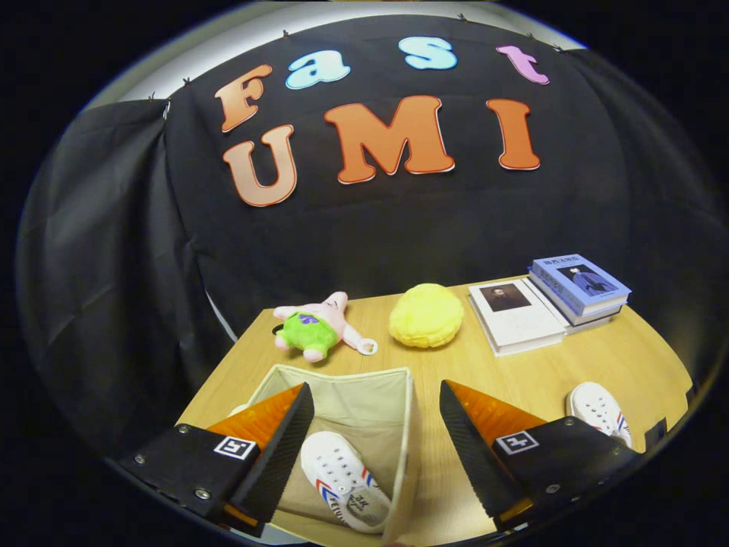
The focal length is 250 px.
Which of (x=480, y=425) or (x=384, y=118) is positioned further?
(x=384, y=118)

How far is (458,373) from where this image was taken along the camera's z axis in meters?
0.409

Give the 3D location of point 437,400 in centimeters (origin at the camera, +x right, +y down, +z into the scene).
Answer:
(12.2, 24.8, 36.0)

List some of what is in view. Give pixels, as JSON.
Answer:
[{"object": "box", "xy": [405, 425]}, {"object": "table", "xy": [626, 358]}]

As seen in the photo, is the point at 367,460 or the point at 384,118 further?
the point at 384,118

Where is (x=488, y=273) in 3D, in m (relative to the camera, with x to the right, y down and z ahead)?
(0.421, -0.005, 0.773)

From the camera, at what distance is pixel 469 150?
61.2cm

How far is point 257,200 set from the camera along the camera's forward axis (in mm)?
790

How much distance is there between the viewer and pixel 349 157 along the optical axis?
26.77 inches

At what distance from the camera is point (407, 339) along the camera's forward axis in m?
0.472

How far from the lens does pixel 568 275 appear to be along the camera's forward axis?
0.443m

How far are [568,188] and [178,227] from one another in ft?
4.853

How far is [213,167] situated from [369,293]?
827 millimetres

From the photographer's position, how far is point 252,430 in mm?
80

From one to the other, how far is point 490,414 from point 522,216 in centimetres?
79.5

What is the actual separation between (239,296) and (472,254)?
37.27 inches

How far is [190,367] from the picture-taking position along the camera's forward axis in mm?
741

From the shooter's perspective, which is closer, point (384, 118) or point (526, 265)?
point (384, 118)
